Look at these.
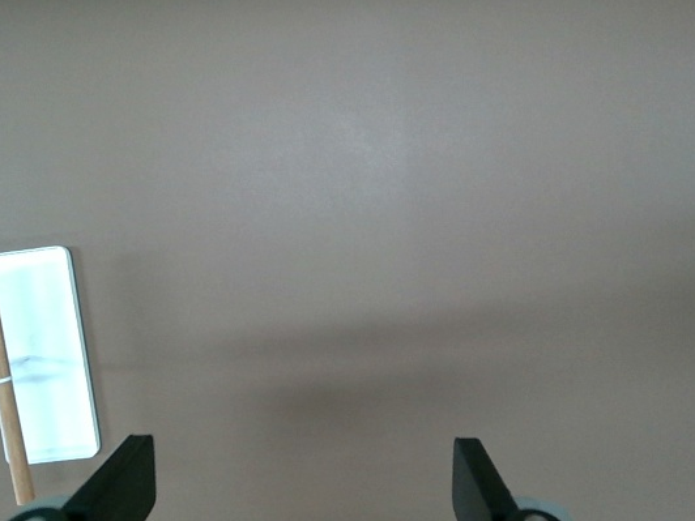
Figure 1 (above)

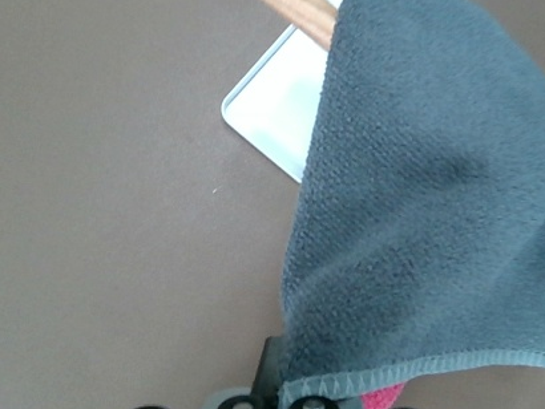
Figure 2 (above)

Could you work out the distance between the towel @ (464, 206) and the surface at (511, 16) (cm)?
22.1
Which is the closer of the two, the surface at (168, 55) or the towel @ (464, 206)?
towel @ (464, 206)
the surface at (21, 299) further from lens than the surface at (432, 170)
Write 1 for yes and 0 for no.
1
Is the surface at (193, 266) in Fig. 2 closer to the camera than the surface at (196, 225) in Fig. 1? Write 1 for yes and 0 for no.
1
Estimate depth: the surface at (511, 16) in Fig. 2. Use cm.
30.1
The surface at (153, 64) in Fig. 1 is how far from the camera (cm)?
52.5
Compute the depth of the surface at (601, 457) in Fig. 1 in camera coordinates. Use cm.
57.1
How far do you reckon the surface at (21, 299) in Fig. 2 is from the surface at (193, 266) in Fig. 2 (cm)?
9.2
